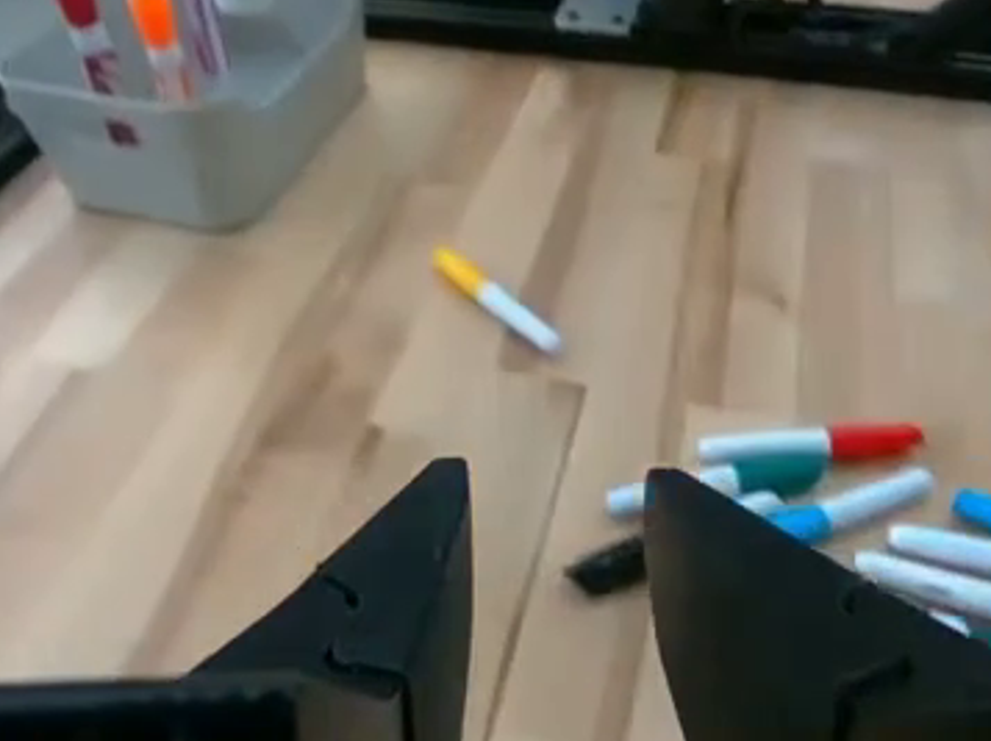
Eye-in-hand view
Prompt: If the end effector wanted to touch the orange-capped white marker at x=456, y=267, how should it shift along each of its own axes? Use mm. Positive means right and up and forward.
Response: -26, -59, 334

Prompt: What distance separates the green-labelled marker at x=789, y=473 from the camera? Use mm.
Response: 349

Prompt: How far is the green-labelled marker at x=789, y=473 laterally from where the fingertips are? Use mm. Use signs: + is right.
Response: 107

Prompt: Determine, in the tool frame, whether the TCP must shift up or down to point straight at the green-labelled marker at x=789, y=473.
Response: down

